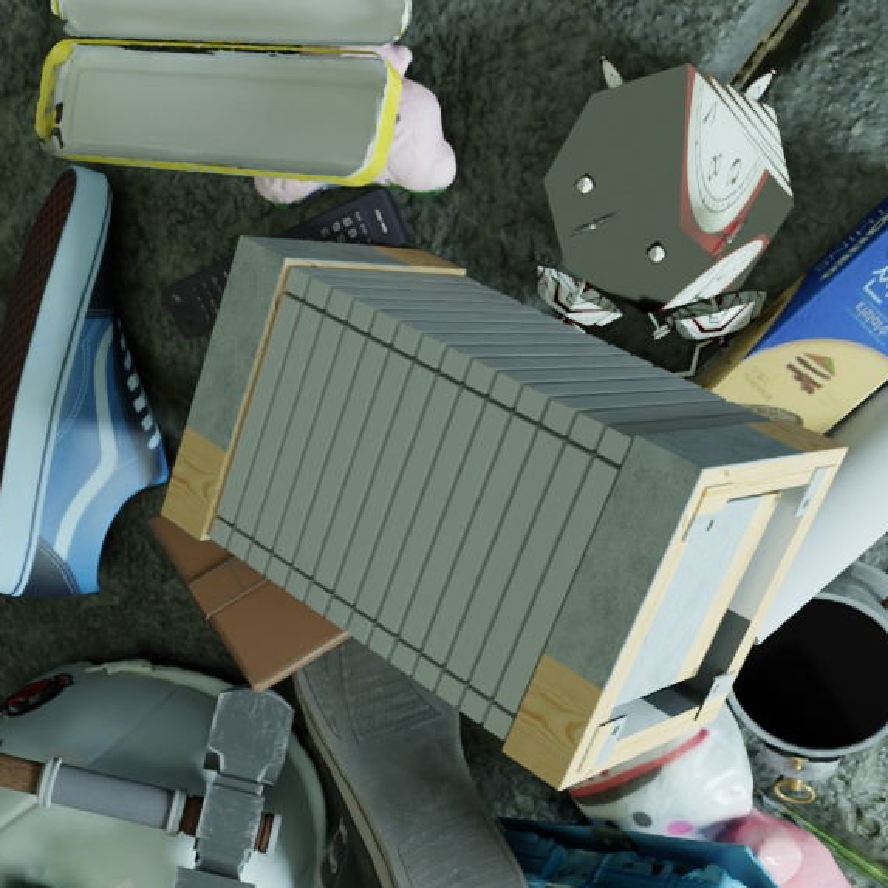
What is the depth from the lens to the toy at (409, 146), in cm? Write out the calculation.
Opposite edges: (253, 177), (455, 177)
Actual size across the line of sight ~ 10.1 cm
Size in the image = 455 - 253 = 202 px
Focal length ~ 1420 px
Depth = focal length * actual size / size in the image = 1420 * 10.1 / 202 = 71.0 cm
